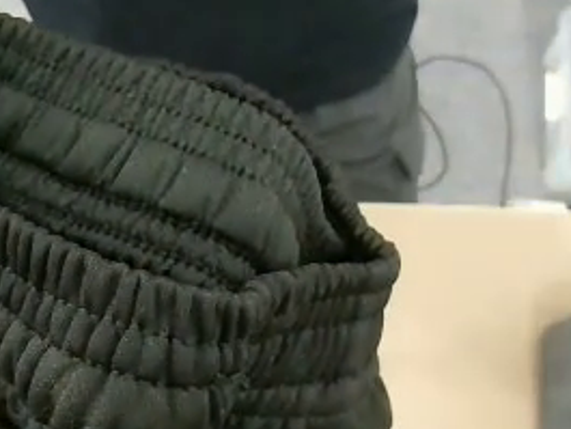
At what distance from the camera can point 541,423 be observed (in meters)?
0.61

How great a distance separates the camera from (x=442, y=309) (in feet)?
2.10

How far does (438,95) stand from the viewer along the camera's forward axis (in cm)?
163.5

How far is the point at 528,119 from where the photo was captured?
163.4cm

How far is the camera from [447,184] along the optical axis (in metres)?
1.59

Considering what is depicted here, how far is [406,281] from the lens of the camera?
0.64 meters

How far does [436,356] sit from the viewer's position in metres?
0.63

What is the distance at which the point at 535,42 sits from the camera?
1.68 m
